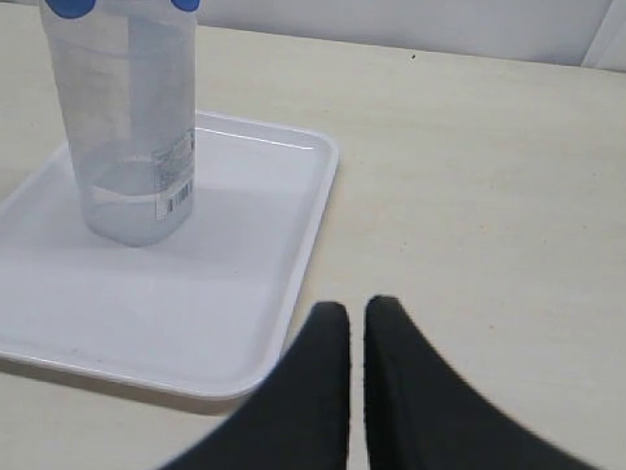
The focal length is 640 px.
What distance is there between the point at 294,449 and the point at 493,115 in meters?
0.560

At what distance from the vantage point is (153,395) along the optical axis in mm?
323

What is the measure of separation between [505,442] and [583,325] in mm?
348

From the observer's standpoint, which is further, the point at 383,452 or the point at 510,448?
the point at 383,452

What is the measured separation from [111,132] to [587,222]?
0.337 metres

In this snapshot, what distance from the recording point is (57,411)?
0.313 m

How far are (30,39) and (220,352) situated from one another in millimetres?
428

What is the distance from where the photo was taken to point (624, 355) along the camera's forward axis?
14.54 inches

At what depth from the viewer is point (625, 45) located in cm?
66.3

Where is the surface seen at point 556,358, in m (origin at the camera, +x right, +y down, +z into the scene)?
(0.138, 0.069, 0.363)

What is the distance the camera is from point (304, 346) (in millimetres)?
96

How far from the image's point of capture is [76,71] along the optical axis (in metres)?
0.316

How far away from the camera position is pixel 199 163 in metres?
0.480

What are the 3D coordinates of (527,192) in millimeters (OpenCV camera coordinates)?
(166, -33, 490)

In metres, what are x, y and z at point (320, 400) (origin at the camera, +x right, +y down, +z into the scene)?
(0.001, 0.020, 0.080)

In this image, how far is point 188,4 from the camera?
30.8 centimetres

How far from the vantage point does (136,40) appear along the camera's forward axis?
0.996ft

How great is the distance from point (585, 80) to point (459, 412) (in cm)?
67.4

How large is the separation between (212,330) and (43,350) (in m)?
0.085

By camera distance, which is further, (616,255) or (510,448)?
(616,255)

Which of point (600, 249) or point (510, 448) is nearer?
point (510, 448)

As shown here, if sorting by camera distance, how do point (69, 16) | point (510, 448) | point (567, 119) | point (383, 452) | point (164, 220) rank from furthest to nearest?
point (567, 119) → point (164, 220) → point (69, 16) → point (383, 452) → point (510, 448)

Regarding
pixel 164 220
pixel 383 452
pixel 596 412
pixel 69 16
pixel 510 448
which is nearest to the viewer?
pixel 510 448
